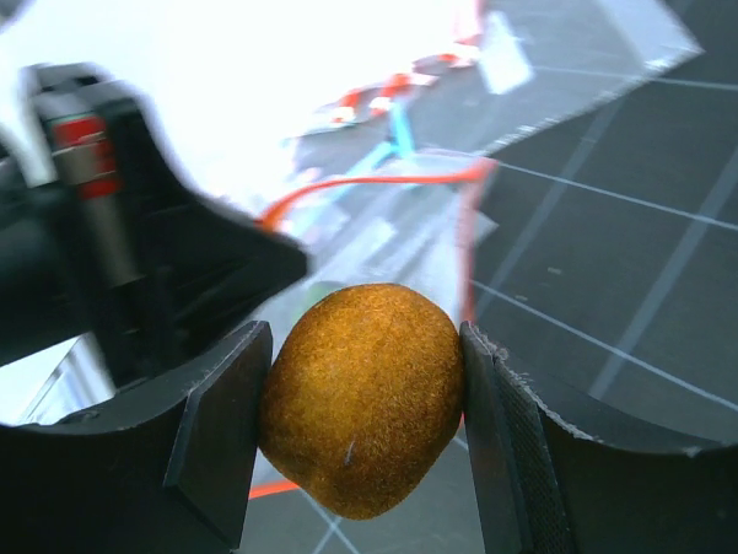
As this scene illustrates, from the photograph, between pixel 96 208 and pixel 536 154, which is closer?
pixel 96 208

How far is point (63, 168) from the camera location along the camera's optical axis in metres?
0.115

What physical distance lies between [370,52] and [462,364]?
52.5 centimetres

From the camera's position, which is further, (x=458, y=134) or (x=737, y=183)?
(x=458, y=134)

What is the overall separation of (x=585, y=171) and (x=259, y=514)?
383 mm

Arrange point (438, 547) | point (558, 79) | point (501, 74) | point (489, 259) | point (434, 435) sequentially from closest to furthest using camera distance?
point (434, 435) < point (438, 547) < point (489, 259) < point (558, 79) < point (501, 74)

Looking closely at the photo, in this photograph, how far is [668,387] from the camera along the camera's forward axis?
0.285 metres

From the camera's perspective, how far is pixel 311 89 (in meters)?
0.583

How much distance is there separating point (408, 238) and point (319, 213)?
100 mm

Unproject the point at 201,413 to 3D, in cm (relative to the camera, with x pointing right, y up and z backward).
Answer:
(-3.0, -2.5, -8.7)

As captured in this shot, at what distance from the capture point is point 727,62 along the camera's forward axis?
35.7 cm

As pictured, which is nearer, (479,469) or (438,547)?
(479,469)

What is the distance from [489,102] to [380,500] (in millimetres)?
428

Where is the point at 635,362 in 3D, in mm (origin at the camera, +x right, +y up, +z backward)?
(168, -54, -300)

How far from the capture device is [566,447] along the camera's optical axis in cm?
7.0

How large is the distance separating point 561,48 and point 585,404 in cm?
45.4

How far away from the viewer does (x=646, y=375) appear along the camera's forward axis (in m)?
0.294

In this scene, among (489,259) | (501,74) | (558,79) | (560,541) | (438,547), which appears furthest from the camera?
(501,74)

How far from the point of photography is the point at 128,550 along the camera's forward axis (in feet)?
0.223

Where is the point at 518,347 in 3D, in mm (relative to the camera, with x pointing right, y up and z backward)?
(108, -50, -344)

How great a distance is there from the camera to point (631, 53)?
403 millimetres

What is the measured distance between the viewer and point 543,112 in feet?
1.393

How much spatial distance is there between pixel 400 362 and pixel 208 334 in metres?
0.101
